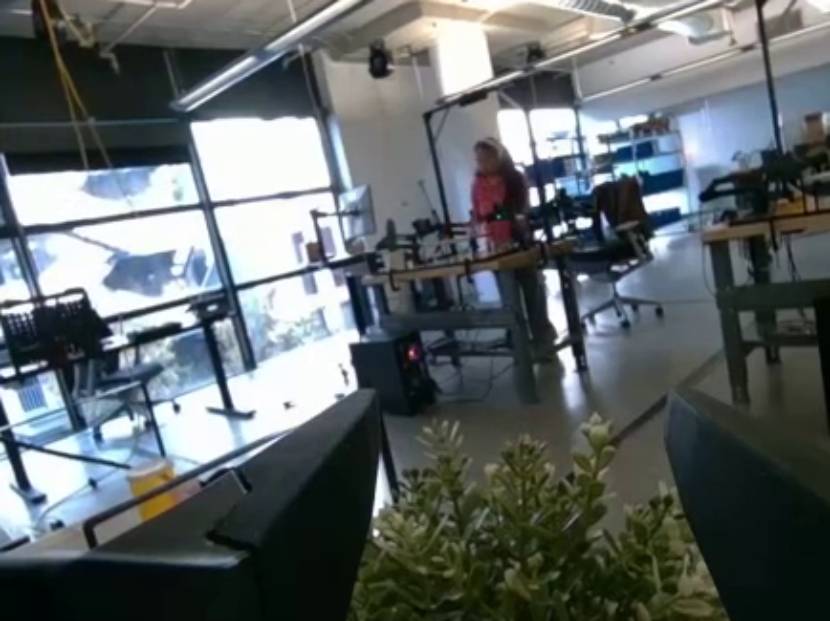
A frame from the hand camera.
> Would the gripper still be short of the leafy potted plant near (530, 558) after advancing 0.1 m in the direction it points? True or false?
False.
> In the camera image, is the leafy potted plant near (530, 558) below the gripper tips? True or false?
True.
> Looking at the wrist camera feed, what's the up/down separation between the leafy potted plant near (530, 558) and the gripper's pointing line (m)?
Down 0.068 m.
